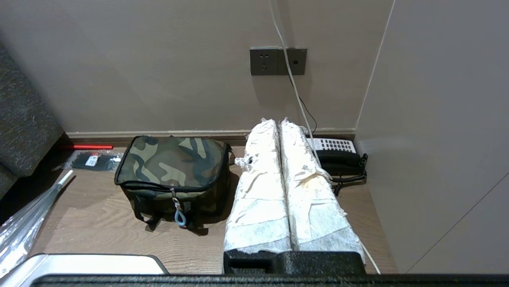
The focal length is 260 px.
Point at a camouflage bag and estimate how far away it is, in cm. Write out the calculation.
Location: (173, 163)
Endpoints: (114, 179), (230, 184)
Size in the image = √((230 - 114)² + (184 - 179)²) = 116 px
Real size ≈ 34.5 cm
Distance from the camera = focal length × real size / size in the image = 260 × 34.5 / 116 = 77.3 cm
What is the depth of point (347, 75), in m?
0.848
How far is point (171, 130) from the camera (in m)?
1.026
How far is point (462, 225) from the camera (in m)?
0.469
